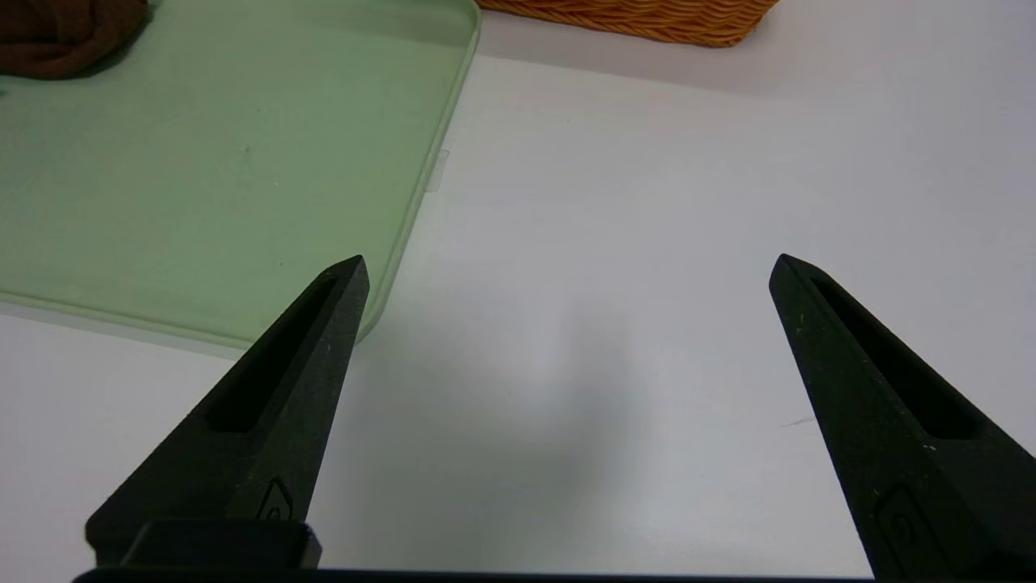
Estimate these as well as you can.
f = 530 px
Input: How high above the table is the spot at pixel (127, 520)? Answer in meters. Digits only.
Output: 0.166
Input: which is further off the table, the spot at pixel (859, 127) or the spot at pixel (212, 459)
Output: spot at pixel (212, 459)
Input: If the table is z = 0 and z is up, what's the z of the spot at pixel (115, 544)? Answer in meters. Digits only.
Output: 0.166
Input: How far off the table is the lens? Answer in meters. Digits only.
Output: 0.229
